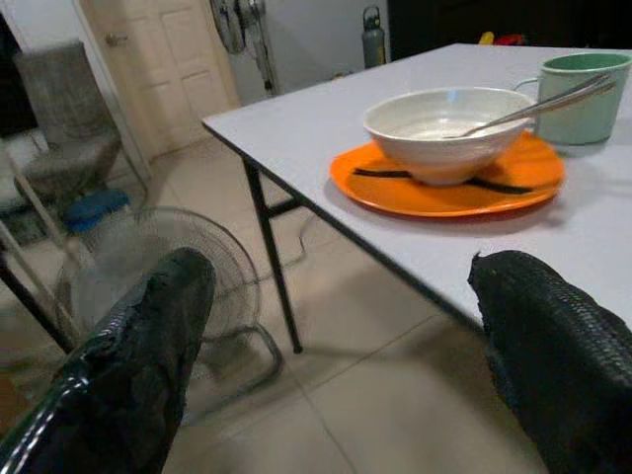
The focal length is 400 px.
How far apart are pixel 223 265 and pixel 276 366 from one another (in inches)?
12.57

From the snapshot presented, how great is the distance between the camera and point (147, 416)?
65 mm

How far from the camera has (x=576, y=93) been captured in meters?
0.297

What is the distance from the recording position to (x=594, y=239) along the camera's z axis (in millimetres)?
289

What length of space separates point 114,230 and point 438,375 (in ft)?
2.726

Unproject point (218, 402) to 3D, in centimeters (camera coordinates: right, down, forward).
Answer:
(-25.0, 43.6, 102.8)

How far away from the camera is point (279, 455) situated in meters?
0.893

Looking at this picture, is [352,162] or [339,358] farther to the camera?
[339,358]

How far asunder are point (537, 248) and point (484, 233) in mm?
40

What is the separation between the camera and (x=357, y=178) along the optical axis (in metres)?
0.425

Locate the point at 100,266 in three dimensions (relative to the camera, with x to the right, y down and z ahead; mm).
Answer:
(-478, 74, 887)

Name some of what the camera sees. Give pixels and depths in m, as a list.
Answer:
- spoon (561,102): 0.302 m

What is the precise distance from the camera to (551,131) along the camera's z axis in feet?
1.373

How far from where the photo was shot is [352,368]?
3.407 feet

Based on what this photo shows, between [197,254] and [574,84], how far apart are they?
16.54 inches

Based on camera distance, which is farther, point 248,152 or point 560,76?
point 248,152

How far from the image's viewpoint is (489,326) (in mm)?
88

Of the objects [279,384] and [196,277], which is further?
[279,384]
